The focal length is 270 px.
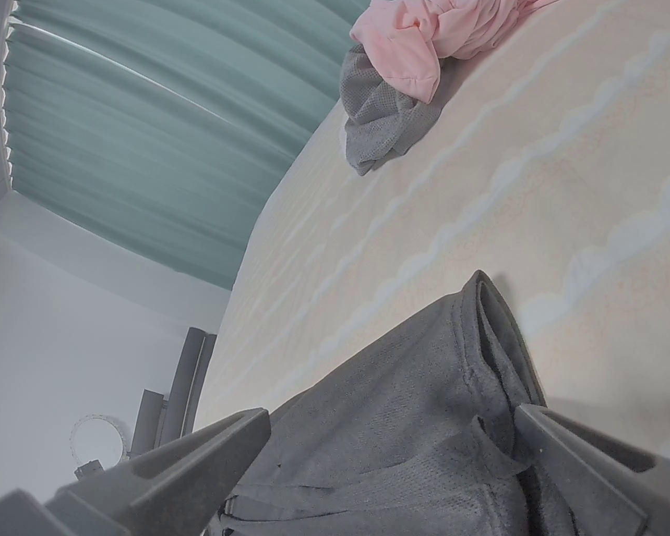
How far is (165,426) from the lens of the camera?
1.814 metres

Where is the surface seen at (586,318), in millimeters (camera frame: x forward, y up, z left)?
(73, -19, -94)

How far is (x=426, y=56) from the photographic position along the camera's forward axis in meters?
0.206

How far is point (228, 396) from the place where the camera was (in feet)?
1.727

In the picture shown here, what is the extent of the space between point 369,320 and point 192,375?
248.8 centimetres

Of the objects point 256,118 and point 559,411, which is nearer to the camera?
point 559,411

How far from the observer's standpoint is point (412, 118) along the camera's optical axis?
0.238 metres

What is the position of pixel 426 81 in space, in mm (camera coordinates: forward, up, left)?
(221, 182, -81)

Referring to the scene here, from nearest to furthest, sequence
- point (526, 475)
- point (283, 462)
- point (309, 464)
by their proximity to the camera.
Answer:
point (526, 475), point (309, 464), point (283, 462)

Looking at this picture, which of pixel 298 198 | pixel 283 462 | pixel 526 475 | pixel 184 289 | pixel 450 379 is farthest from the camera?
pixel 184 289

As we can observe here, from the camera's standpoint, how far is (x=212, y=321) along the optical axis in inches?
99.13

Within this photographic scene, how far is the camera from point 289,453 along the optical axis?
19.5 cm

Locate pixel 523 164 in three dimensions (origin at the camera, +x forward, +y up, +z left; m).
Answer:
(0.127, 0.062, -0.106)

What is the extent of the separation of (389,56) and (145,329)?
278.9 centimetres

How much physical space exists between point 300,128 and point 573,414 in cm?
168.6

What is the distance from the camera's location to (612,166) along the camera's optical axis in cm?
7.9

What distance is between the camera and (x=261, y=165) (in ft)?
5.534

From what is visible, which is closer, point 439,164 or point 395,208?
point 439,164

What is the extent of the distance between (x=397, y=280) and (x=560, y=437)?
0.479 ft

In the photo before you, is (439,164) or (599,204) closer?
(599,204)

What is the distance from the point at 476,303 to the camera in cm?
11.0

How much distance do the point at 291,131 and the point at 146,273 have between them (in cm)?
194.8

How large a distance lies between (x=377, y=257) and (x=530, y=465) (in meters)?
0.183
